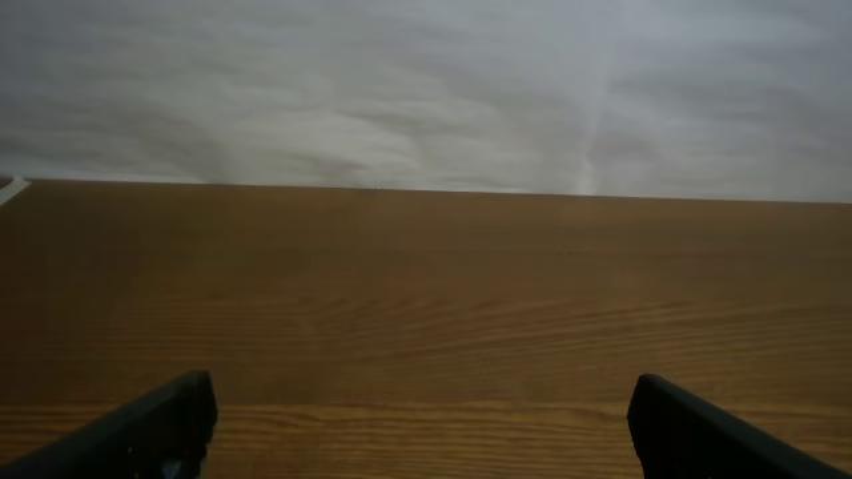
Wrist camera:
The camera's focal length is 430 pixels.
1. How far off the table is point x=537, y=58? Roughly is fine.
~191 mm.
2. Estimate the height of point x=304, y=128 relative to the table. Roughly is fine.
~88 mm.
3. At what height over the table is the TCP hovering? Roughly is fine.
~178 mm.
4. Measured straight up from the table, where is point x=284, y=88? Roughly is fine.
~142 mm.
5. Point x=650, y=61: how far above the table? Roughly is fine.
~193 mm.
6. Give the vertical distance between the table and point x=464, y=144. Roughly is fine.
~71 mm.
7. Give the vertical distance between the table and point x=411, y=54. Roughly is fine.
~190 mm.
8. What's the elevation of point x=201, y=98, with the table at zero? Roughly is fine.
~126 mm.
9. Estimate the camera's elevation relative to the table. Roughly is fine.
~257 mm.
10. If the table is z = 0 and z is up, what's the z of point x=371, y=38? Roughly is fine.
~208 mm.
